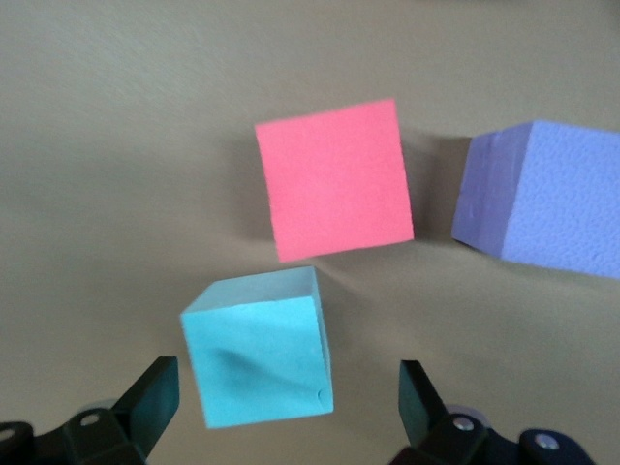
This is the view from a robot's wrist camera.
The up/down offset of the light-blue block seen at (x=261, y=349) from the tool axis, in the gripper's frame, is 11 mm up.
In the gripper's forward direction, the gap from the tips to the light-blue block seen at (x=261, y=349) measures 7 mm.
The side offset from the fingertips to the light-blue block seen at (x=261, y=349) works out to 13 mm left.
